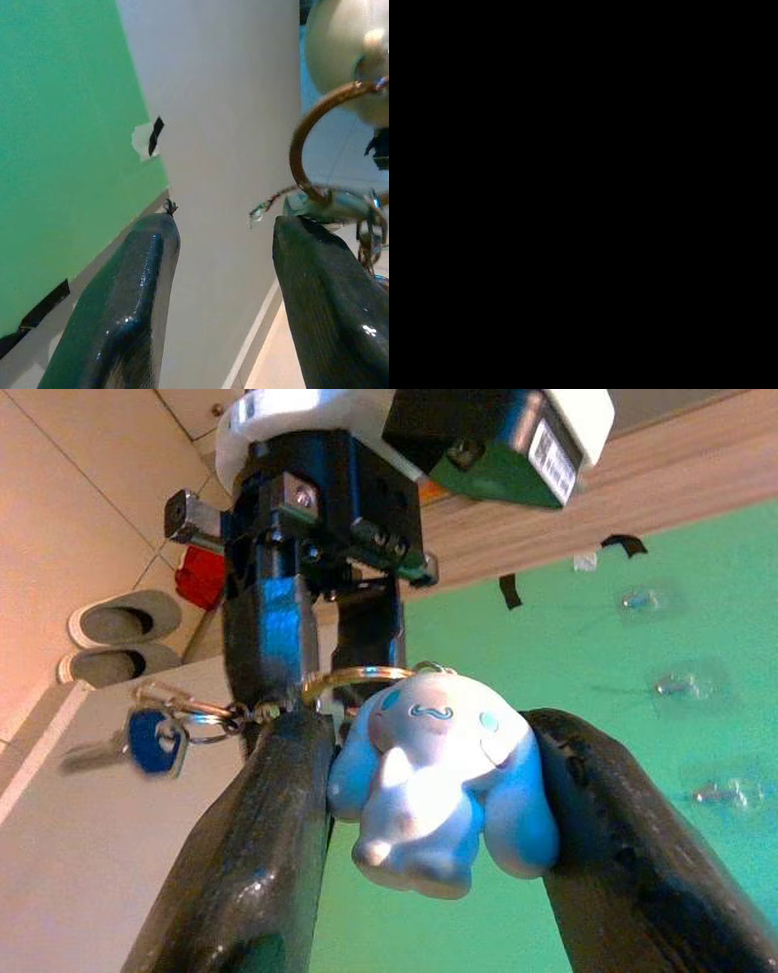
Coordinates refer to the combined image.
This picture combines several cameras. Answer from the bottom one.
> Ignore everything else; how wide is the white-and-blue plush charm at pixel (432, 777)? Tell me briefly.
To grasp the white-and-blue plush charm at pixel (432, 777), the gripper must open about 3.8 cm.
